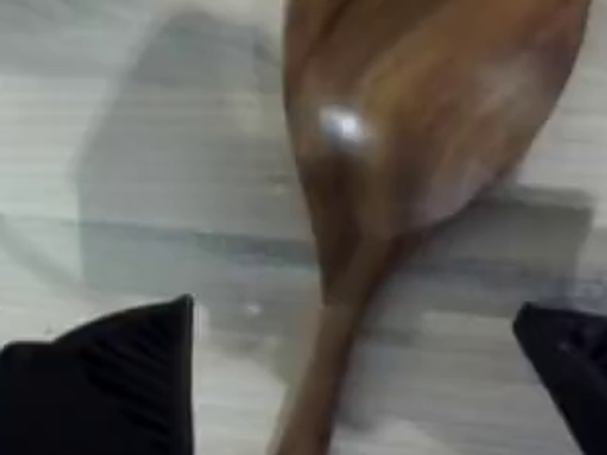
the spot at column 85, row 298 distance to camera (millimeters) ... 237
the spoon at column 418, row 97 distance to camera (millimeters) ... 178
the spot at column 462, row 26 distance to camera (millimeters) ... 173
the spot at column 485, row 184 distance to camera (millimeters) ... 194
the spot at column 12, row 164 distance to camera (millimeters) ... 215
